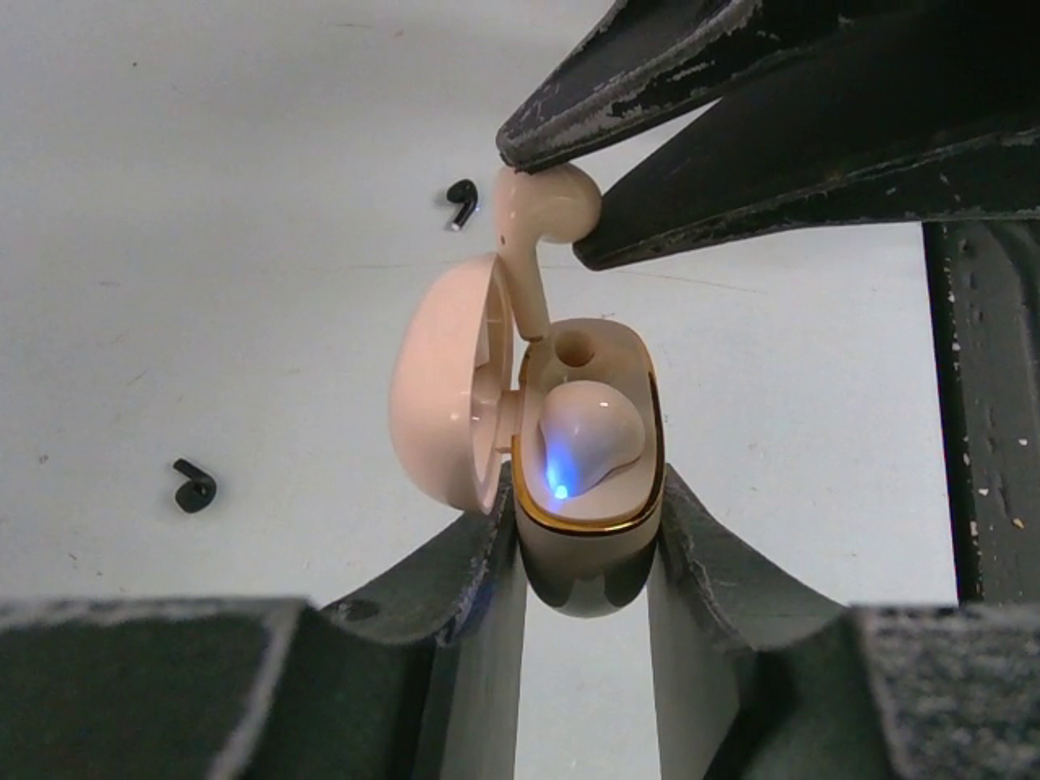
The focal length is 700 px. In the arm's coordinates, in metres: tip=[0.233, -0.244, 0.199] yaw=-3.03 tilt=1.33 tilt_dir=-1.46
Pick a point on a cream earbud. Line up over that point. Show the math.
Cream earbud: pixel (589, 418)
Going straight down, the gripper lands at: (593, 480)
Offset right in the picture ≈ 0.000 m
Offset up in the picture ≈ -0.009 m, after correcting for the viewing angle (in raw pixels, the point is above the landing spot)
Picture right, in the arm's axes = (cos(yaw), sin(yaw)) = (cos(-3.03), sin(-3.03)) = (-0.994, -0.111)
Picture up, in the arm's axes = (-sin(yaw), cos(yaw)) = (0.111, -0.994)
Move = offset right · picture right + offset up · picture up = 0.000 · (-0.994, -0.111) + (-0.009) · (0.111, -0.994) = (-0.001, 0.009) m
New position = tip + move = (0.233, -0.244) + (-0.001, 0.009) = (0.232, -0.235) m
Length of the move = √((-0.001)² + 0.009²) = 0.009 m
Lined up before the move (within 0.02 m)? 0.009 < 0.02, so yes
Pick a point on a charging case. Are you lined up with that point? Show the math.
Charging case: pixel (465, 418)
Going straight down, the gripper lands at: (593, 480)
Offset right in the picture ≈ -0.016 m
Offset up in the picture ≈ -0.013 m, after correcting for the viewing angle (in raw pixels, the point is above the landing spot)
Picture right, in the arm's axes = (cos(yaw), sin(yaw)) = (cos(-3.03), sin(-3.03)) = (-0.994, -0.111)
Picture up, in the arm's axes = (-sin(yaw), cos(yaw)) = (0.111, -0.994)
Move = offset right · picture right + offset up · picture up = -0.016 · (-0.994, -0.111) + (-0.013) · (0.111, -0.994) = (0.014, 0.015) m
New position = tip + move = (0.233, -0.244) + (0.014, 0.015) = (0.247, -0.229) m
Length of the move = √(0.014² + 0.015²) = 0.021 m
Lined up (within 0.02 m)? 0.021 ≥ 0.02, so no
